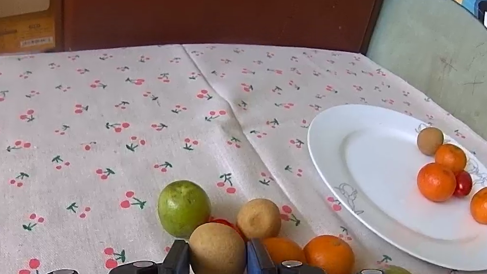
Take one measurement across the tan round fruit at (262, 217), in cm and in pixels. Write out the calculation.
Actual size: about 2.4 cm
Edges: (236, 221), (279, 216)
Size in pixels = sqrt((279 - 236)^2 + (221 - 216)^2) = 43 px
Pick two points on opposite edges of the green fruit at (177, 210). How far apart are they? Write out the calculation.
Actual size: about 2.9 cm
Edges: (161, 225), (203, 189)
Size in pixels = sqrt((203 - 161)^2 + (225 - 189)^2) = 55 px
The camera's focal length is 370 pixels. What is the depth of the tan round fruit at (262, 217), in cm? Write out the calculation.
Distance = focal length * actual size / size in pixels = 370 * 2.4 / 43 = 20.7 cm
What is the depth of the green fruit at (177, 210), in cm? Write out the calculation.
Distance = focal length * actual size / size in pixels = 370 * 2.9 / 55 = 19.5 cm
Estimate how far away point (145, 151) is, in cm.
25.5
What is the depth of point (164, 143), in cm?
26.4
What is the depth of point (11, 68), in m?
0.316
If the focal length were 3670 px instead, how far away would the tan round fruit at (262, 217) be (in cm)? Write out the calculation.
Distance = focal length * actual size / size in pixels = 3670 * 2.4 / 43 = 204.8 cm
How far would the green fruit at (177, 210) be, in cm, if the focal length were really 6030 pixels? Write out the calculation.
Distance = focal length * actual size / size in pixels = 6030 * 2.9 / 55 = 317.9 cm
